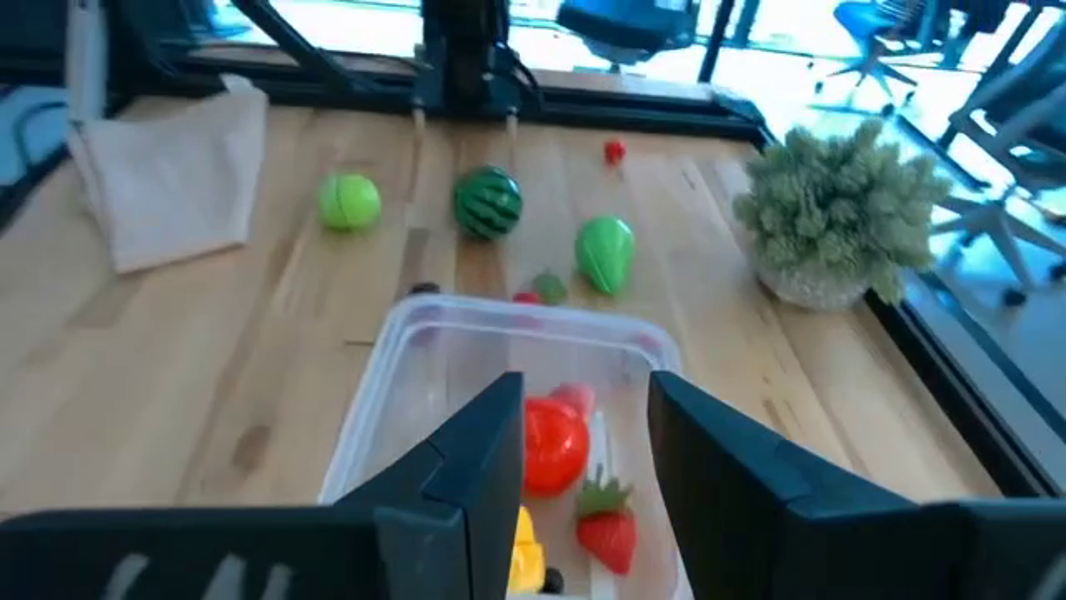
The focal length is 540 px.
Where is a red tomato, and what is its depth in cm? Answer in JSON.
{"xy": [557, 432], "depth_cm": 29.4}
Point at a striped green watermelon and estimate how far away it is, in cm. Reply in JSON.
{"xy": [487, 189], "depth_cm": 44.5}
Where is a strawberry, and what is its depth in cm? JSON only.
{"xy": [605, 517], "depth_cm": 28.4}
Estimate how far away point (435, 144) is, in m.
0.596
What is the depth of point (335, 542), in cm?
3.6
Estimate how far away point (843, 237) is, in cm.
38.5
